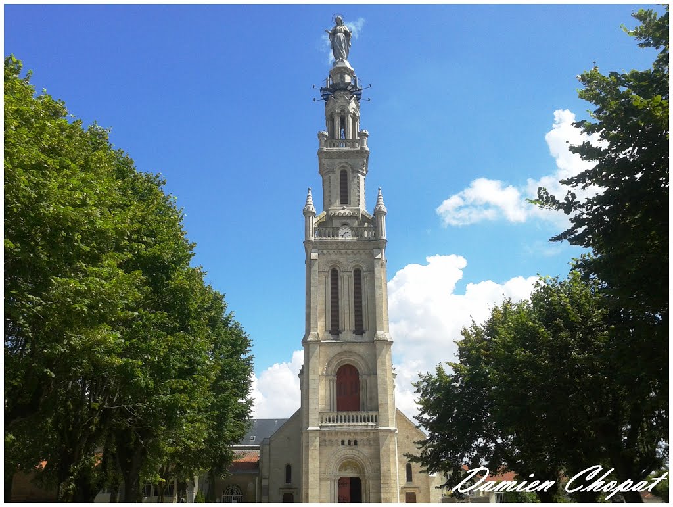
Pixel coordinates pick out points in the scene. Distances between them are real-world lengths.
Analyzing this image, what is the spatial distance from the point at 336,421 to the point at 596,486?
66.5 feet

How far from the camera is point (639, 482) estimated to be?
21.4 m

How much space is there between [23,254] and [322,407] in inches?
1099

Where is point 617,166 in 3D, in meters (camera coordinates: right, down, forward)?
(6.93, -2.16, 13.97)

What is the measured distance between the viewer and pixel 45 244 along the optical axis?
14023 millimetres

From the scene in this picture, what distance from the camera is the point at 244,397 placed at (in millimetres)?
38281

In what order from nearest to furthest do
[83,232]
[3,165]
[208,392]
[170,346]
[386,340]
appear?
1. [3,165]
2. [83,232]
3. [170,346]
4. [208,392]
5. [386,340]

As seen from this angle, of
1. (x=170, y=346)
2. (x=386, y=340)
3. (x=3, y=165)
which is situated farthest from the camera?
(x=386, y=340)

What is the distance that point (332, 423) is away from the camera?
124ft

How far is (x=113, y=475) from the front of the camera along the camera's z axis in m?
30.2

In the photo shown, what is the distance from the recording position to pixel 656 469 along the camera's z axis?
23812mm

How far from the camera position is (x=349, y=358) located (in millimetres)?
39719

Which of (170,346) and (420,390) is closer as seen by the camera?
(170,346)

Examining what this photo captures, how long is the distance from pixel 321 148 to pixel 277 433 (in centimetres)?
2284

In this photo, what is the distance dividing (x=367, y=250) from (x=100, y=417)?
2403cm

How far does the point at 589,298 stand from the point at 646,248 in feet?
37.2

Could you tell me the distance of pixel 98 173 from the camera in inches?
752

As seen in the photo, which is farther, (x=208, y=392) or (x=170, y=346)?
(x=208, y=392)

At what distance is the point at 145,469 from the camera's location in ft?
87.6

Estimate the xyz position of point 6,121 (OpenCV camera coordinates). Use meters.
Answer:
(-7.67, -3.06, 13.18)

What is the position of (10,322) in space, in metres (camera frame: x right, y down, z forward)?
(-9.16, 1.94, 15.93)

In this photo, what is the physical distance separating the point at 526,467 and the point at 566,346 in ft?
23.9

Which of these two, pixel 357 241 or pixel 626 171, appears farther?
pixel 357 241
